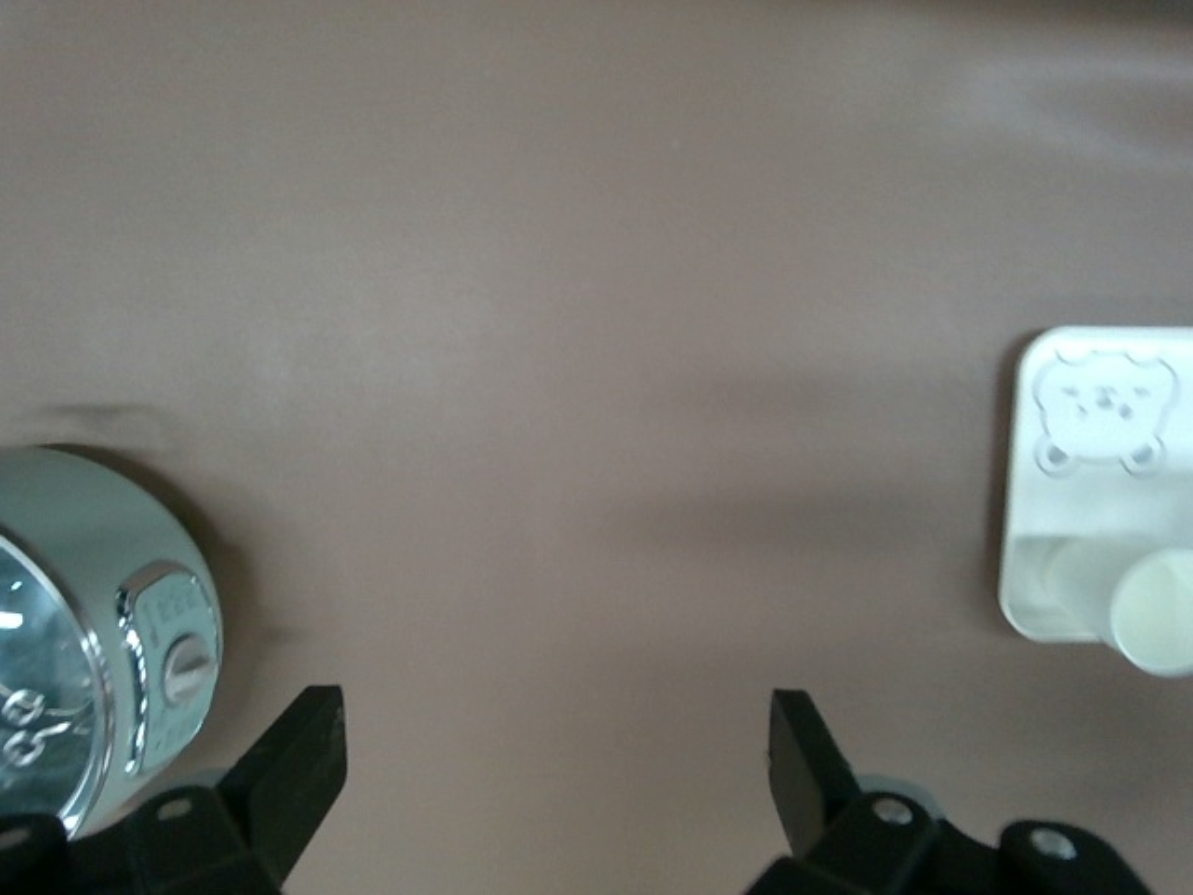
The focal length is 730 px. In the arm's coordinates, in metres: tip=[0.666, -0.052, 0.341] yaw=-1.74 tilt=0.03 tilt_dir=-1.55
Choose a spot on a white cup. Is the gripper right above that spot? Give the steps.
White cup: at (1128, 588)
Going straight down, the gripper lands at: (576, 504)
Offset right in the image ≈ 0.337 m
Offset up in the image ≈ -0.046 m
Image right, in the arm's axes = (cos(yaw), sin(yaw)) = (cos(-1.74), sin(-1.74)) = (-0.168, -0.986)
Image up, in the arm's axes = (-sin(yaw), cos(yaw)) = (0.986, -0.168)
Move = offset right * image right + offset up * image up = 0.337 * (-0.168, -0.986) + (-0.046) * (0.986, -0.168) = (-0.102, -0.325) m
Goal = tip + move = (0.666, -0.052) + (-0.102, -0.325) = (0.564, -0.377) m
Length of the move = sqrt((-0.102)^2 + (-0.325)^2) = 0.341 m
Lined up (within 0.02 m)? 0.341 >= 0.02, so no
